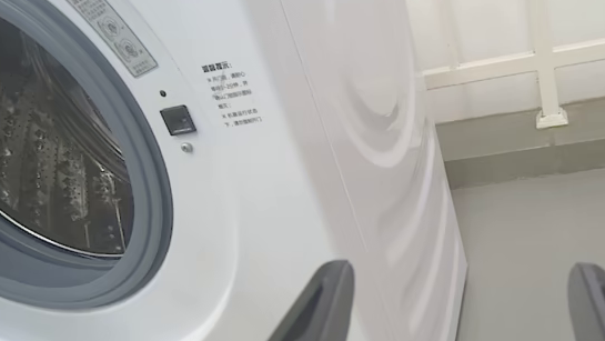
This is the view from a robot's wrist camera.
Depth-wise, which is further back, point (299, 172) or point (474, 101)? Of point (299, 172) and point (474, 101), the more distant from the viewpoint is point (474, 101).
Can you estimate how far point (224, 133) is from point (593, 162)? A string stretched from point (593, 162) to point (224, 133) would measure 92.7cm.
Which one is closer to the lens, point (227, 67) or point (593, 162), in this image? Comparing how far point (227, 67) and point (593, 162) are from the camera, the nearer is point (227, 67).
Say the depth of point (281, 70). Along the camera's viewing axis, point (281, 70) is 41.0cm out.
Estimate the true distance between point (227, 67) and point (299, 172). The 3D distance between point (227, 67) and point (299, 172) comes to 8.6cm.
